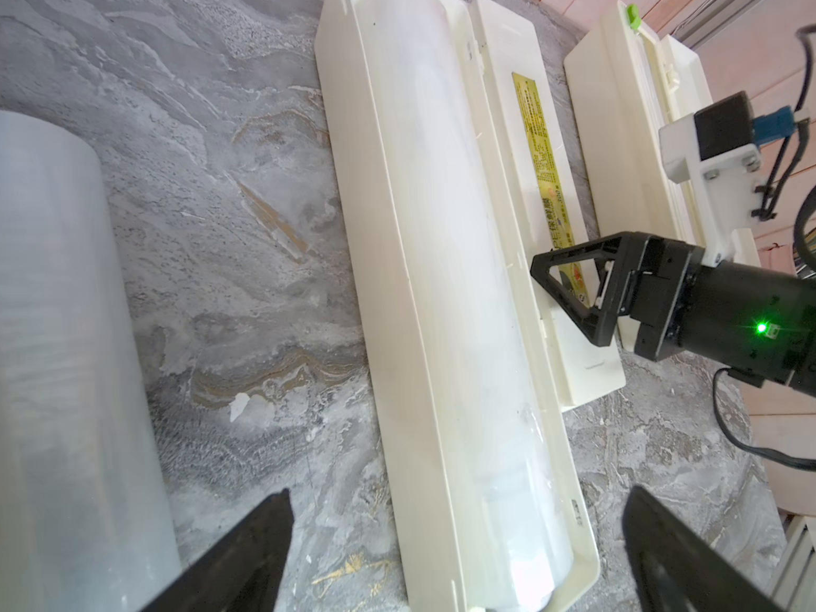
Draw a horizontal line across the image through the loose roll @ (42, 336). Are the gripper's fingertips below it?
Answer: Yes.
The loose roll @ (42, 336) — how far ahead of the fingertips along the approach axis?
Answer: The loose roll @ (42, 336) is 0.033 metres ahead.
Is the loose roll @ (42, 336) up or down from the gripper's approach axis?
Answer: The gripper should go up.
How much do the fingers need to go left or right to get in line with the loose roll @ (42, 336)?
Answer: 0.131 metres left, roughly.
